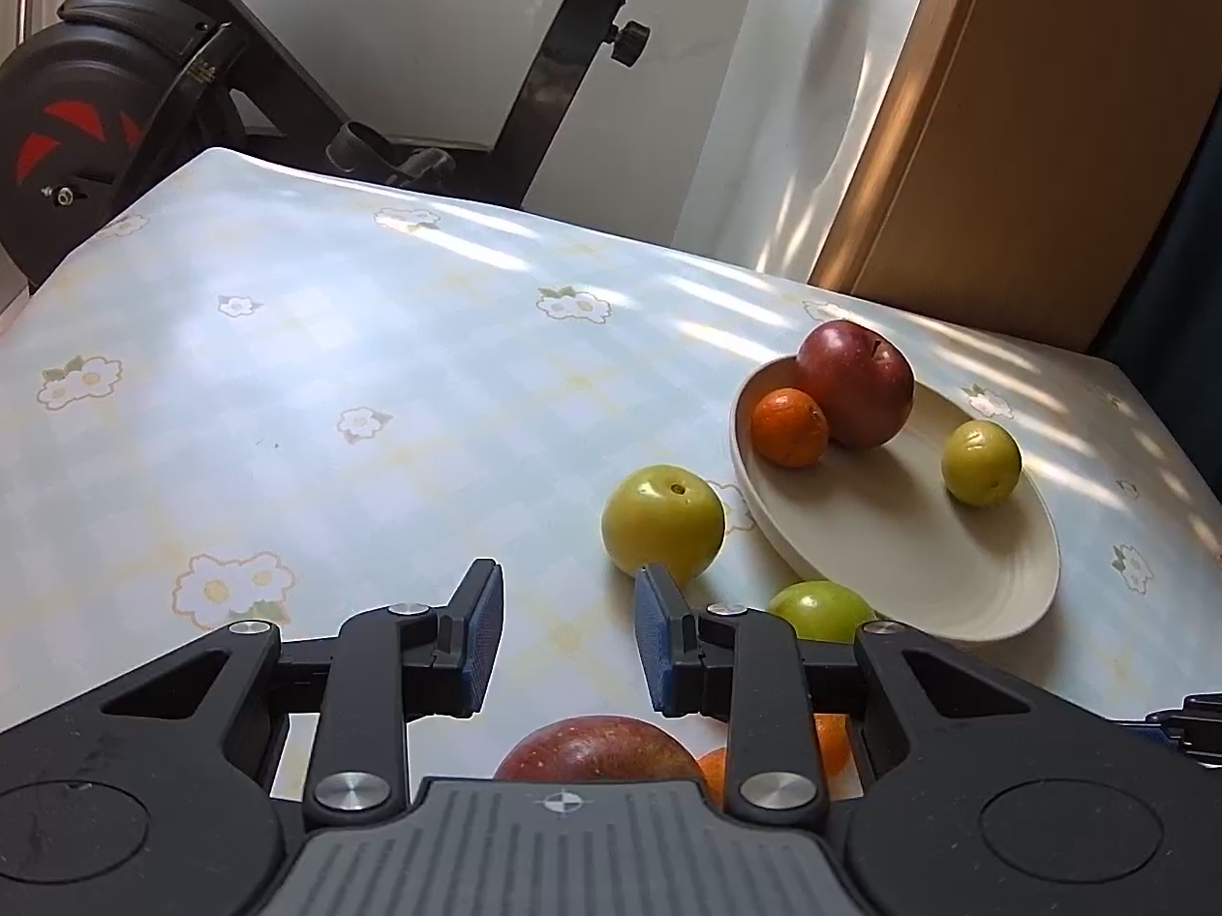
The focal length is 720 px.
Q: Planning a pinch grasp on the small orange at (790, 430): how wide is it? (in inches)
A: 1.5
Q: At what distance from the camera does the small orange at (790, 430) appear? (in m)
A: 0.335
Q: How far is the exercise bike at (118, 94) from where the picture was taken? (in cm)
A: 72.1
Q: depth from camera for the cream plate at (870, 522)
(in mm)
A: 335
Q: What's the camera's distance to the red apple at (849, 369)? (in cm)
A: 34.0
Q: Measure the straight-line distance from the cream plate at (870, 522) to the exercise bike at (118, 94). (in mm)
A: 930
